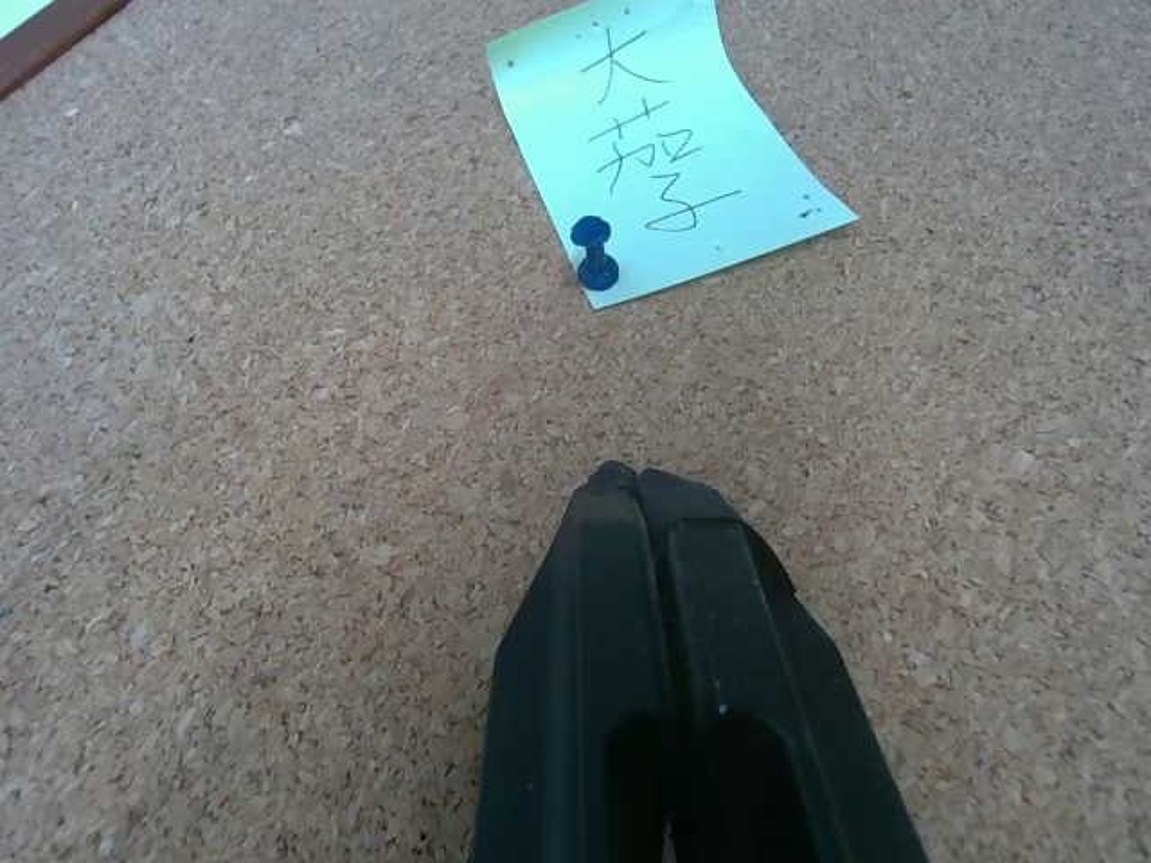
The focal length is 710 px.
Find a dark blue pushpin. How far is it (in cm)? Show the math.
Position in the image: (594, 252)
Edges: (587, 215), (601, 290)
Size in pixels = √((601 - 587)² + (290 - 215)²) = 76 px
Real size ≈ 1.4 cm
Distance from the camera = focal length · real size / size in pixels = 710 · 1.4 / 76 = 13.1 cm
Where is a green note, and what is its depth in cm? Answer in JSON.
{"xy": [660, 151], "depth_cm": 14.8}
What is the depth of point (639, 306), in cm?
12.8
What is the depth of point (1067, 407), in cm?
11.1
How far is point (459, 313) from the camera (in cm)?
13.0
